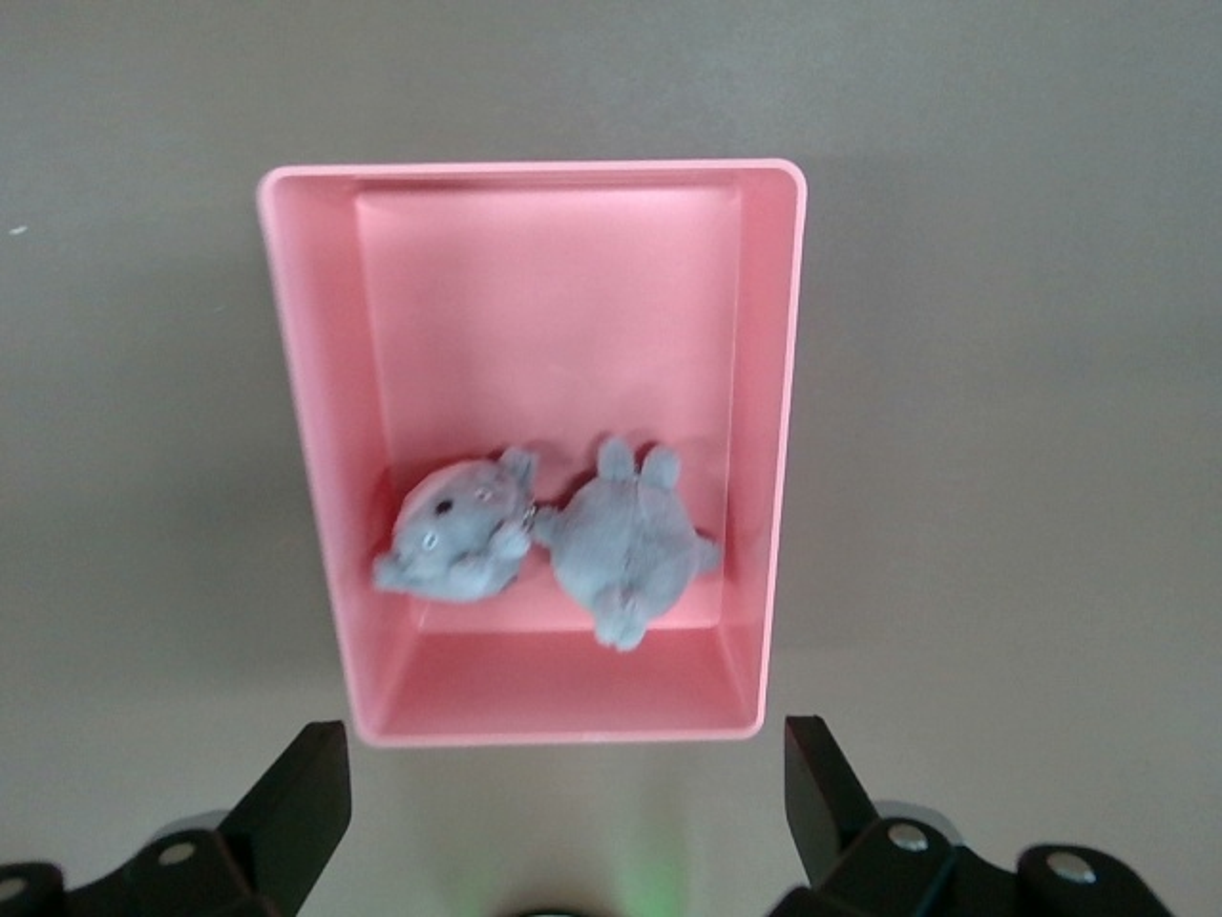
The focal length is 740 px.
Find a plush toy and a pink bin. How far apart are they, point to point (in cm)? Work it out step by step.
Plush toy: at (625, 545), depth: about 44.5 cm
Pink bin: at (548, 306), depth: about 44.1 cm
Offset across the image: about 15.0 cm
Depth offset = 44.5 - 44.1 = 0.4 cm
Total distance = sqrt(offset across the image^2 + depth offset^2) = sqrt(15.0^2 + 0.4^2) = 15.0 cm
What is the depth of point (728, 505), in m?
0.488
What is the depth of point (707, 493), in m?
0.489
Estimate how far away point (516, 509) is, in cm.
43.5
